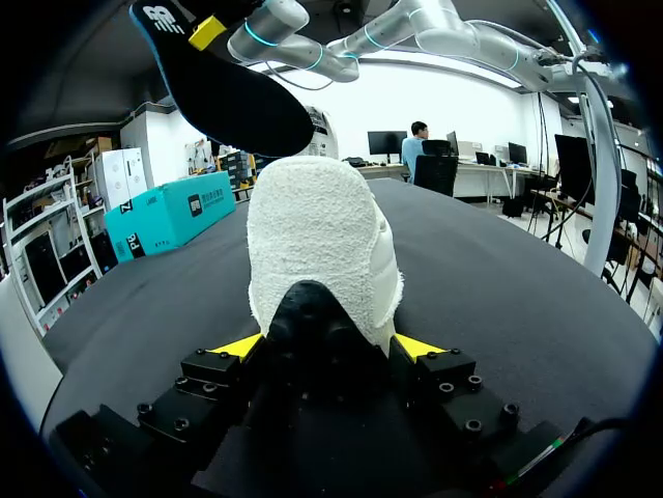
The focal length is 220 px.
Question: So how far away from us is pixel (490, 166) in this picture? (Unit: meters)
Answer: 2.51 m

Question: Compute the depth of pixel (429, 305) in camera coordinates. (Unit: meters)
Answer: 0.16 m

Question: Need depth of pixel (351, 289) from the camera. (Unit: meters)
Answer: 0.08 m

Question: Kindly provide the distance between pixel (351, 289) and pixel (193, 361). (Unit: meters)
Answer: 0.07 m

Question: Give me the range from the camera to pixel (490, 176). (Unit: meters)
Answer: 3.02 m

